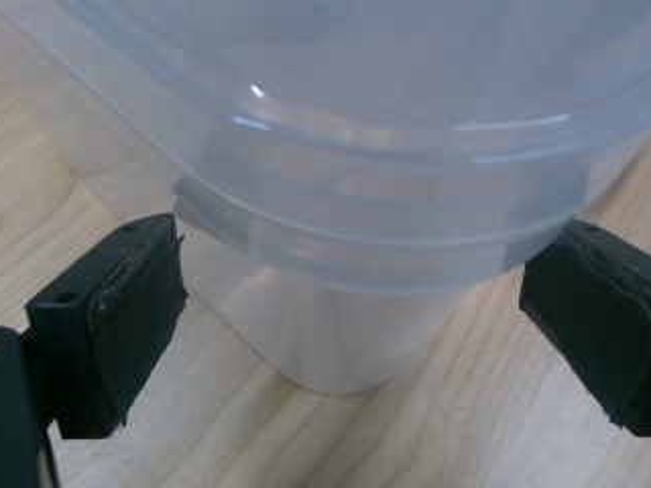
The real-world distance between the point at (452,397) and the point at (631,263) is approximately 76 millimetres.
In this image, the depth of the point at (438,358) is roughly 141 millimetres.
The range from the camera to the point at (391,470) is 125 millimetres.
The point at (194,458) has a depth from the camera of 124 millimetres.
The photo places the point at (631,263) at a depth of 74 millimetres.
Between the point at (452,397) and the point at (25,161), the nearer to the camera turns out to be the point at (452,397).
